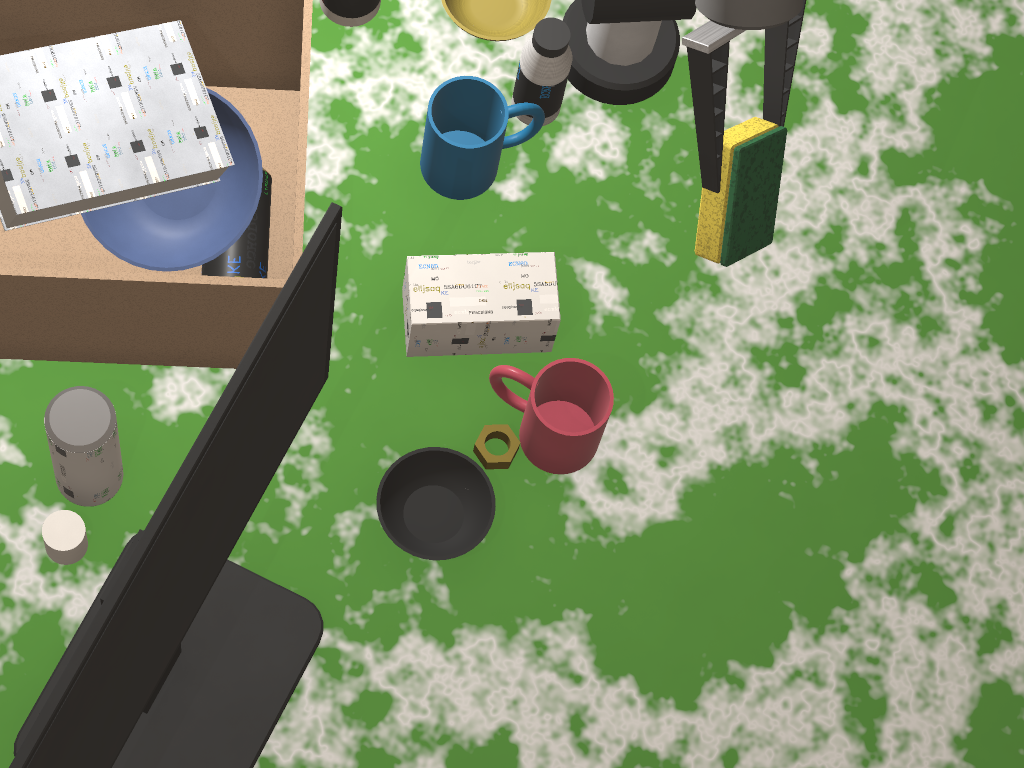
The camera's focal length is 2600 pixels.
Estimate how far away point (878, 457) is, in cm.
212.9
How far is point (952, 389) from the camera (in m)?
2.158
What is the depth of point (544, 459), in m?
2.074
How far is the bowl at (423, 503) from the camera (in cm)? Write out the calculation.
Physical size ≈ 9.4 cm
Endpoints: (376, 503), (495, 503)
Size in the image = 495 − 376 = 119 px
Distance = focal length × physical size / size in the image = 2600 × 9.4 / 119 = 205.4 cm
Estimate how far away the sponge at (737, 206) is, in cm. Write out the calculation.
Physical size ≈ 10.0 cm
Endpoints: (730, 264), (750, 119)
Size in the image = √((750 − 730)² + (264 − 119)²) = 146 px
Distance = focal length × physical size / size in the image = 2600 × 10.0 / 146 = 178.1 cm
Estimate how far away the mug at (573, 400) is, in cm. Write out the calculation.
Physical size ≈ 8.1 cm
Endpoints: (520, 426), (610, 383)
Size in the image = √((610 − 520)² + (426 − 383)²) = 100 px
Distance = focal length × physical size / size in the image = 2600 × 8.1 / 100 = 210.6 cm
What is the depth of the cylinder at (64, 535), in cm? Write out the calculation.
Physical size ≈ 4.3 cm
Endpoints: (59, 510), (70, 563)
Size in the image = √((70 − 59)² + (563 − 510)²) = 54 px
Distance = focal length × physical size / size in the image = 2600 × 4.3 / 54 = 207.0 cm
